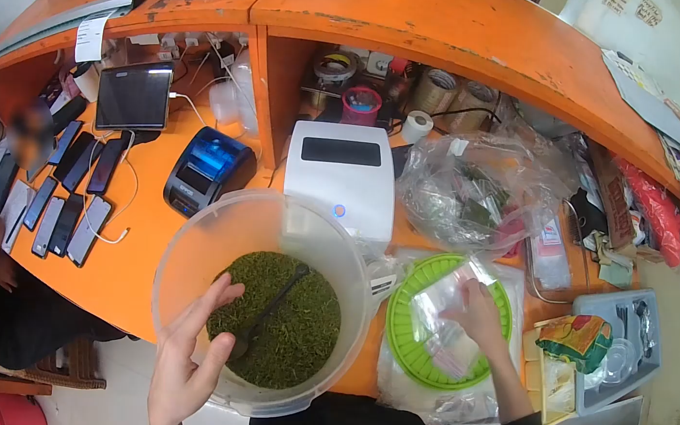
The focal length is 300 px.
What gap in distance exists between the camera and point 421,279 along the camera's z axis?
0.506 meters

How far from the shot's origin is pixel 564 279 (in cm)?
58.6

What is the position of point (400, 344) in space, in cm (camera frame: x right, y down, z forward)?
(9.8, 21.9, 45.4)

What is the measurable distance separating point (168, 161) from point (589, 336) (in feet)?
3.155

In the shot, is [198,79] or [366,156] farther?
[198,79]

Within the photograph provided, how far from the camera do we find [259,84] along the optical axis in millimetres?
423

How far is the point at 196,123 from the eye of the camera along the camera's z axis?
697 millimetres

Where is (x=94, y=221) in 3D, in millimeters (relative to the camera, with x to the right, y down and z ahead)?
(-574, 16, 519)

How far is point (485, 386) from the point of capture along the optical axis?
1.442 ft

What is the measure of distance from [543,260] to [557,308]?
132mm

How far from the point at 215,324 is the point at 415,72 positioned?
0.691 m

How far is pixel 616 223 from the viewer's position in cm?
48.9

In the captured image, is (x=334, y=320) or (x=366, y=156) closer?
(x=334, y=320)

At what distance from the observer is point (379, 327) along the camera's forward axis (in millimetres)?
508

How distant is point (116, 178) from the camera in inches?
22.60

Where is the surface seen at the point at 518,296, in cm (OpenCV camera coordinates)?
(36.5, 17.2, 51.7)

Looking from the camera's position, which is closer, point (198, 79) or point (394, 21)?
point (394, 21)

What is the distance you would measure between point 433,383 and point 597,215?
62.6cm

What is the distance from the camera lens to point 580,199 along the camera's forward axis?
25.16 inches

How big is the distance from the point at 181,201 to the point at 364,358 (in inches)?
17.78

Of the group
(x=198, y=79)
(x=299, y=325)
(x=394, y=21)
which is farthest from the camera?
(x=198, y=79)

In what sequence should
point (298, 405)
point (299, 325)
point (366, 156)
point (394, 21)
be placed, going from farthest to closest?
point (366, 156) → point (299, 325) → point (394, 21) → point (298, 405)

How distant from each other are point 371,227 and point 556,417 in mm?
570
